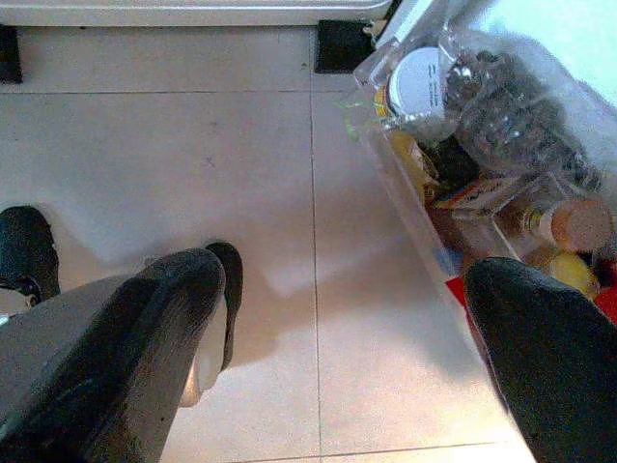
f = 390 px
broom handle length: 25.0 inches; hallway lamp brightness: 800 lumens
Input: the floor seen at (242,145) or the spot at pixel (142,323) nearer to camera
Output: The spot at pixel (142,323)
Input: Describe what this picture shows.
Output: Seen from above, two dark gripper fingers reach over a pale tiled floor, with a person's dark shoes at the left and a clear bin packed with jars and packages at the right.
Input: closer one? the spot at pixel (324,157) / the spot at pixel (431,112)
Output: The spot at pixel (431,112)
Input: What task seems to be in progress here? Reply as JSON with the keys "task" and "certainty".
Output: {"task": "handling food items in or near an open refrigerator bin", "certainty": "low"}
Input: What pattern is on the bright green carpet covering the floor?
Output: The floor isn't covered in bright green carpet; it has pale tiles with thin dark lines between them.
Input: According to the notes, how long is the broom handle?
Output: The broom handle is 25.0 inches long.
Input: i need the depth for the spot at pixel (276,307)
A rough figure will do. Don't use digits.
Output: Sixty-three centimetres
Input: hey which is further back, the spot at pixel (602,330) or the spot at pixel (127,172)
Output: The spot at pixel (127,172)
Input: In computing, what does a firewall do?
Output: A firewall monitors network traffic and blocks connections that its rules don't allow.
